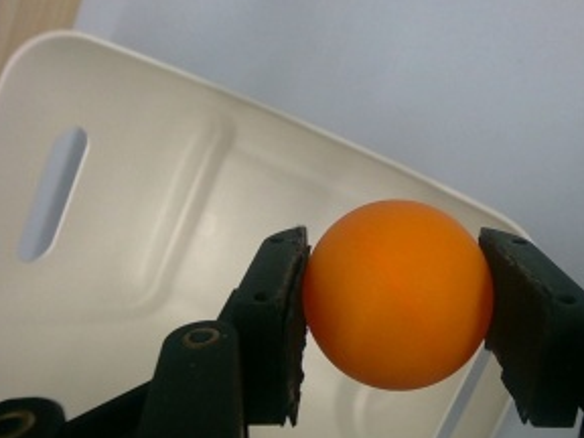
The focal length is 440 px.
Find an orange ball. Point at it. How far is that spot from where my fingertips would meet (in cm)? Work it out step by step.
Where the fingertips would meet: pixel (395, 260), depth ~ 11.2 cm
Orange ball: pixel (398, 280), depth ~ 8.4 cm
Ahead = object depth - fingertip depth = 8.4 - 11.2 = -2.8 cm
Right of the fingertips ~ -0.2 cm
Down from the fingertips ~ 0.2 cm
Distance = sqrt(ahead**2 + right**2 + down**2) = sqrt((-2.8)**2 + (-0.2)**2 + 0.2**2) = 2.8 cm
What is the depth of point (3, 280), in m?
0.24
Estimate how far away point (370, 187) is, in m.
0.32
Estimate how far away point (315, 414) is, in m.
0.34
